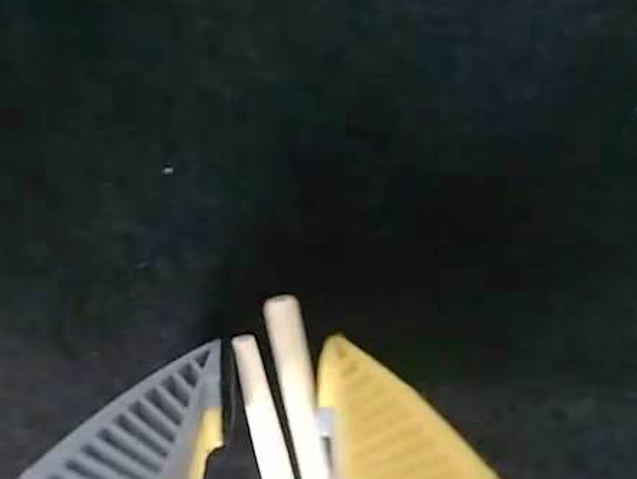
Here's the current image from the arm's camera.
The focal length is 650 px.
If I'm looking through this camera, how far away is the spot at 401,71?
119 millimeters.

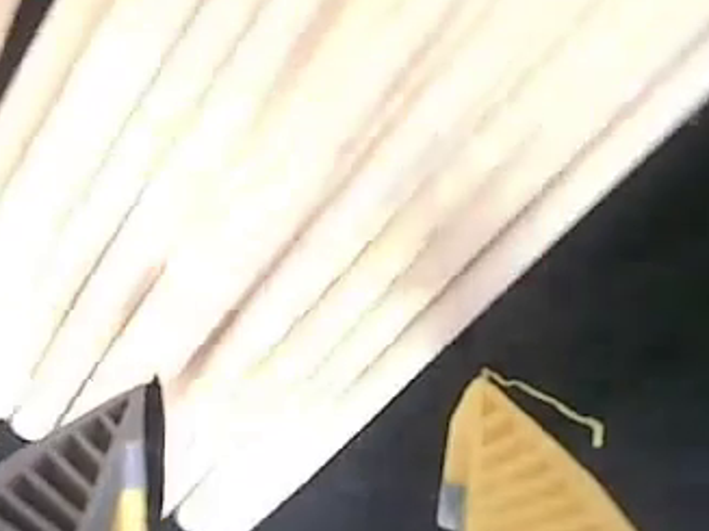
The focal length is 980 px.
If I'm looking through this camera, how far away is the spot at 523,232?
128 millimeters.

